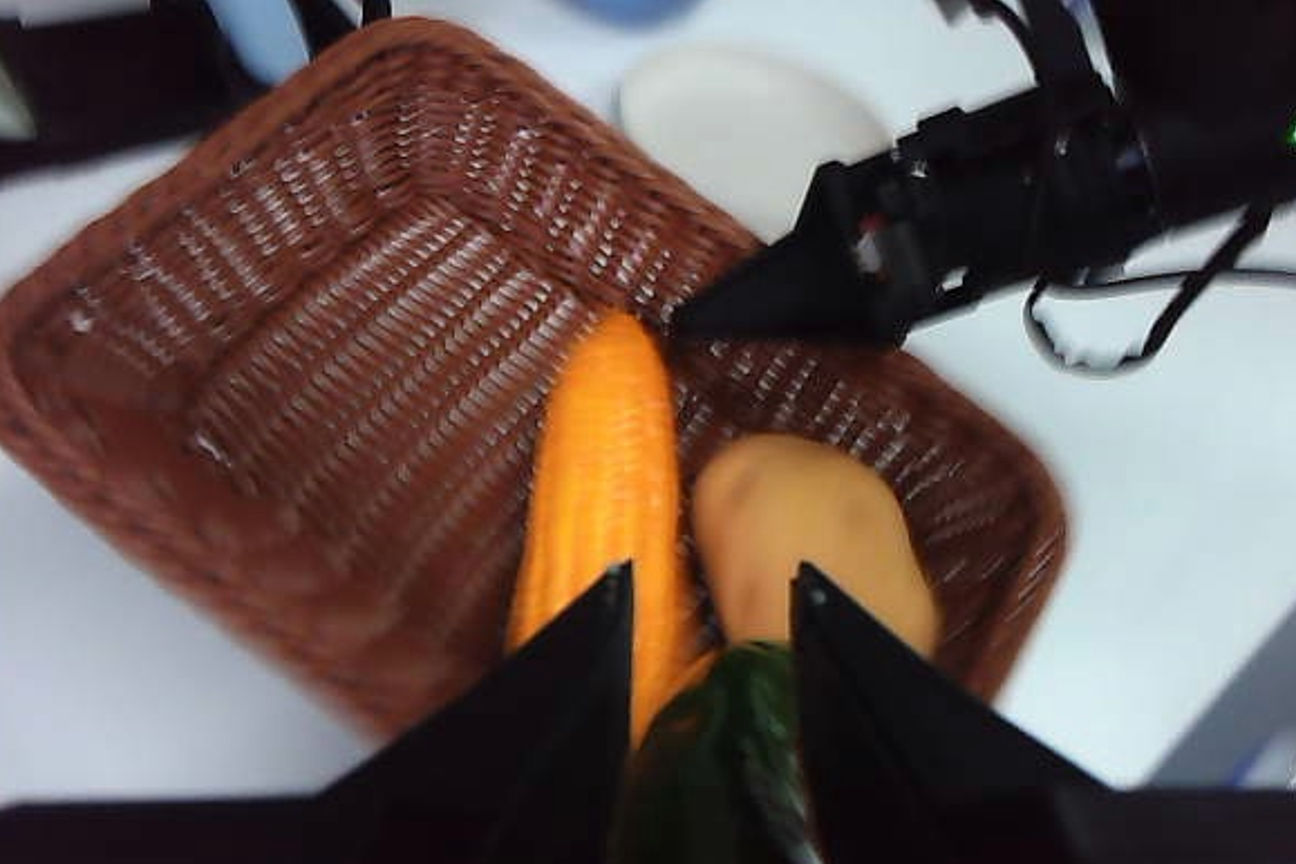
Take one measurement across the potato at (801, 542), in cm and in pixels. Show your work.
True size ≈ 7.4 cm
Opposite edges: (694, 536), (911, 549)
Apparent size = √((911 - 694)² + (549 - 536)²) = 217 px
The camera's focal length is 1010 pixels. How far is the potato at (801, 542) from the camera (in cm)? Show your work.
Depth = focal length × true size / apparent size = 1010 × 7.4 / 217 = 34.4 cm
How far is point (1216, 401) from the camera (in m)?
0.660
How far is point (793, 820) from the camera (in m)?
0.108
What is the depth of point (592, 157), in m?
0.405
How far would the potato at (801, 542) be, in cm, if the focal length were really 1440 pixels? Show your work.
Depth = focal length × true size / apparent size = 1440 × 7.4 / 217 = 49.1 cm
